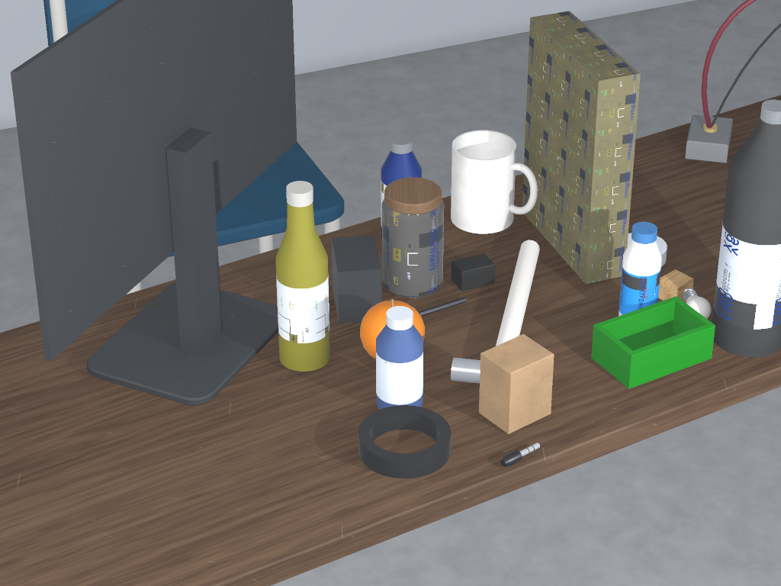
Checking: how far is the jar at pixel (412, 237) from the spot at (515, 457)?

approximately 0.36 m

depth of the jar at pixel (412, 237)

approximately 2.33 m

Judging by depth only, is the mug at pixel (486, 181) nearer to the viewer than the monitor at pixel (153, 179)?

no

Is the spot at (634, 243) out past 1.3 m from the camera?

yes

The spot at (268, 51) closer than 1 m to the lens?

no

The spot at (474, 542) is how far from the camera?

approximately 3.38 m

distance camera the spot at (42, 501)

approximately 2.04 m

